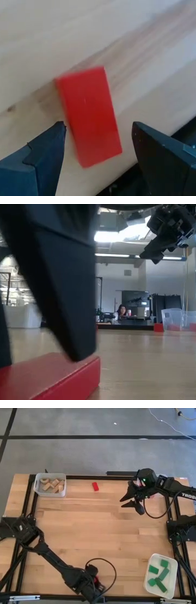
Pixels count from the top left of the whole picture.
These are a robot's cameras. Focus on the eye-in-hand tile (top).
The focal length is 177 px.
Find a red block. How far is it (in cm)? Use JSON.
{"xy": [88, 122], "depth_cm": 11.0}
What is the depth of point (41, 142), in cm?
7.6
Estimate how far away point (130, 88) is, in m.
0.136
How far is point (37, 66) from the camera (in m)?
0.111
